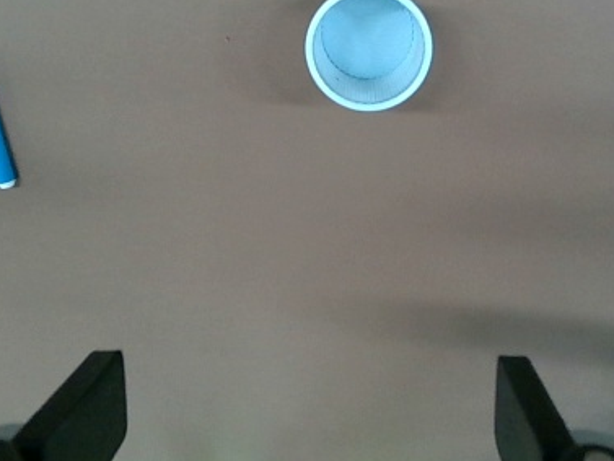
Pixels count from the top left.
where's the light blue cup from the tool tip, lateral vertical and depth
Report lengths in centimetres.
Head 2 centimetres to the right, 10 centimetres up and 39 centimetres forward.
